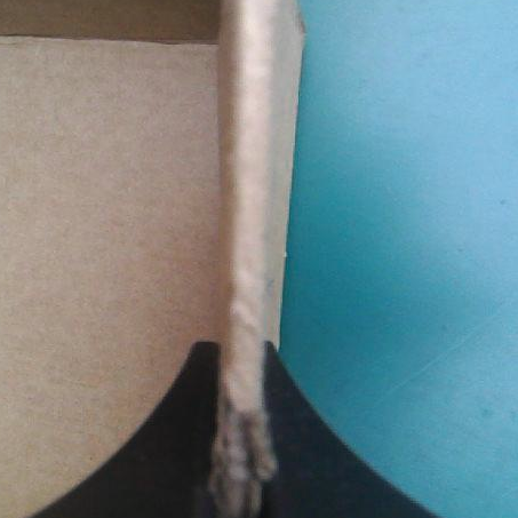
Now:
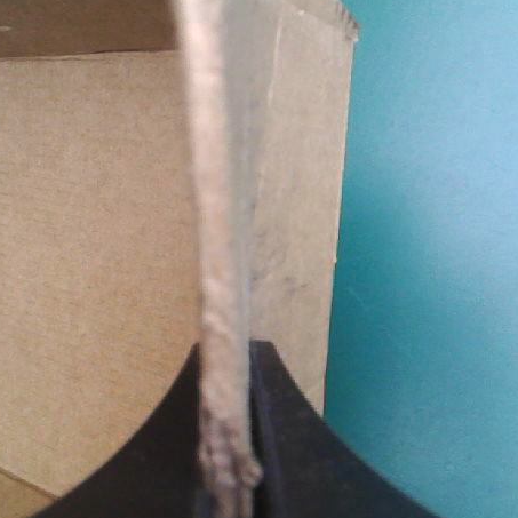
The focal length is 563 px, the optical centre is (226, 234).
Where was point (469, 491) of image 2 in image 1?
out of view
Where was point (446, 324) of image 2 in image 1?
hidden
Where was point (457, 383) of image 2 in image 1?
hidden
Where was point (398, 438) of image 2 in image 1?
hidden
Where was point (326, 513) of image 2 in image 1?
on the gripper
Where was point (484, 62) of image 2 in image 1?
out of view
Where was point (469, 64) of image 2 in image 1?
out of view
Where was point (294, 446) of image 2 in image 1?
on the gripper
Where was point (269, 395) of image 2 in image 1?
on the gripper
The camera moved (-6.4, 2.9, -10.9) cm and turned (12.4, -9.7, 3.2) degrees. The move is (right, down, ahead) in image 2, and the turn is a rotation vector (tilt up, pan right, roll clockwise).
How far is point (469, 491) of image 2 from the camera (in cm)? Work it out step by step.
In image 1: out of view, so can't triangulate
Estimated depth: about 26.5 cm
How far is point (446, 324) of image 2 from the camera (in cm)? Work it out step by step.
In image 1: hidden, so can't triangulate
Estimated depth: about 27.5 cm
